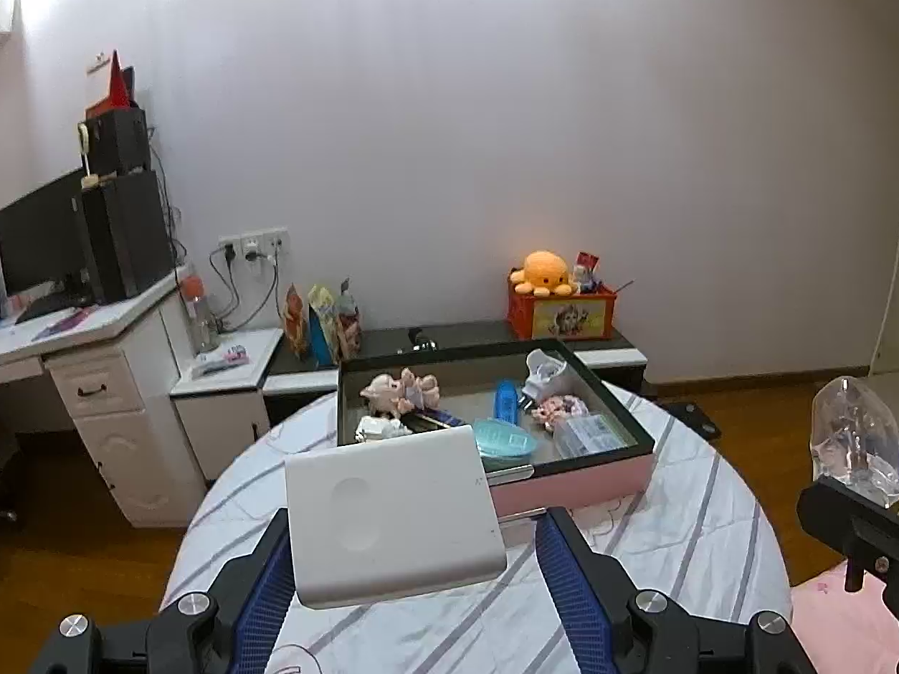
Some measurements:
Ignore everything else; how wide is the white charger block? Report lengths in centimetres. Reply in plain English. The white charger block has a width of 5 cm.
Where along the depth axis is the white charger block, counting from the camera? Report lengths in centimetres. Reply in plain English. The white charger block sits 10 cm from the camera.
